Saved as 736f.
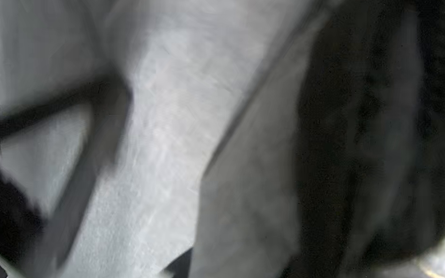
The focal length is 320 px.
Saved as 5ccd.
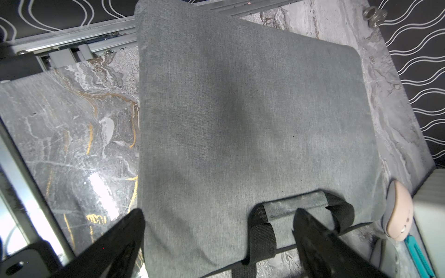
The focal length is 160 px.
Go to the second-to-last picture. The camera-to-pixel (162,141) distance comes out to one hundred forty millimetres.
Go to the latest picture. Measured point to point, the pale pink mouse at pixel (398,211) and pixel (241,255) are three hundred eighty-five millimetres apart.
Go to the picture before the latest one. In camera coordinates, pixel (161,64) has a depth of one hundred twenty-three millimetres.
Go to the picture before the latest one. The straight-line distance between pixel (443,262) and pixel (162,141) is one hundred eight millimetres.
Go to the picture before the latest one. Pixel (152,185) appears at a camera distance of one hundred sixty millimetres.
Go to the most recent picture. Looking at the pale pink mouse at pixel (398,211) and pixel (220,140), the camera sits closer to pixel (220,140).
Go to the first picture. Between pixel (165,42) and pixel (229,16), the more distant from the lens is pixel (165,42).
